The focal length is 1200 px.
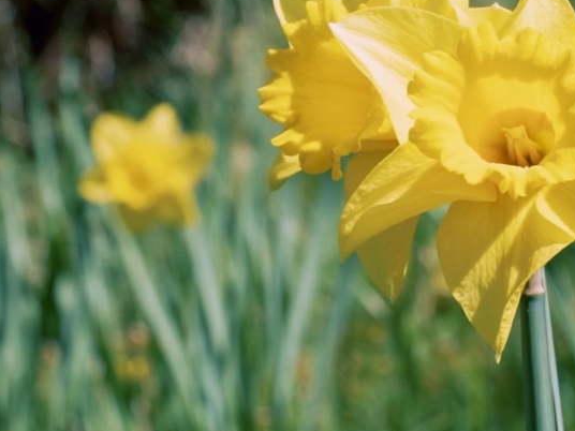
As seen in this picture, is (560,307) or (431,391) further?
(431,391)

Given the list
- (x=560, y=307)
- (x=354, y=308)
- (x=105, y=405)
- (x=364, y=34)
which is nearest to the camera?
(x=364, y=34)

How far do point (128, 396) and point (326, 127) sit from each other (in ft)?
4.35

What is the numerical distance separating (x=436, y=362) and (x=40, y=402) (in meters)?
0.80

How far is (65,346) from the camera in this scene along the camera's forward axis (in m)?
1.92

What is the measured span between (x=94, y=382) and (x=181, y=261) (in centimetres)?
30

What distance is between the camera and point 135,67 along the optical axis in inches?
169

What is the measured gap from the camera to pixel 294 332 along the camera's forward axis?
1943 mm

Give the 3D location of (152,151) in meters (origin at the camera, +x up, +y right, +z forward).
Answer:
(0.11, -0.24, 2.12)

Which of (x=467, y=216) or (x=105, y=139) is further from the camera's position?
(x=105, y=139)

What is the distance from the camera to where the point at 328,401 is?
2.15 metres

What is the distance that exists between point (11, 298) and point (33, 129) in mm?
670

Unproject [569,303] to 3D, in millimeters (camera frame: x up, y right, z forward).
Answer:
(-143, 456, 1945)

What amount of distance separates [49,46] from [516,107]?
150 inches

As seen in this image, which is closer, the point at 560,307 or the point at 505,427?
the point at 560,307

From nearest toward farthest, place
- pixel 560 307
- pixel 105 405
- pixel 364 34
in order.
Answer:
pixel 364 34 < pixel 560 307 < pixel 105 405

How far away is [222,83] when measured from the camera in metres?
2.56

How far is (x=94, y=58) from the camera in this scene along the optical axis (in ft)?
14.0

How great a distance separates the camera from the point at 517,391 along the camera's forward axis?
84.5 inches

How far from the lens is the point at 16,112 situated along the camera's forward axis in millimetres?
4088

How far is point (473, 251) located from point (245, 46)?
2.27 meters

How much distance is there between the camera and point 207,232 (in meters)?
2.21

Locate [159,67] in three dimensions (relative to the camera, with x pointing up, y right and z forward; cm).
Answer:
(49, -43, 399)
